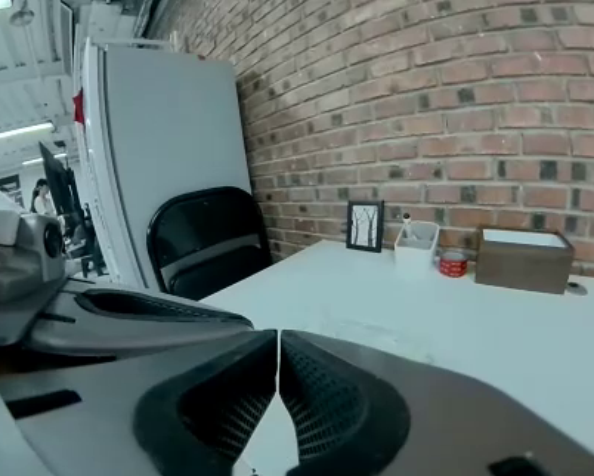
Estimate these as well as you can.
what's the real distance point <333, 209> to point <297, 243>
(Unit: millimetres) Approximately 238 millimetres.
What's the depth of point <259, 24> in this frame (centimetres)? Maybe 66.9 centimetres.
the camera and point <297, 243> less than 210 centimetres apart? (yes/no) Yes
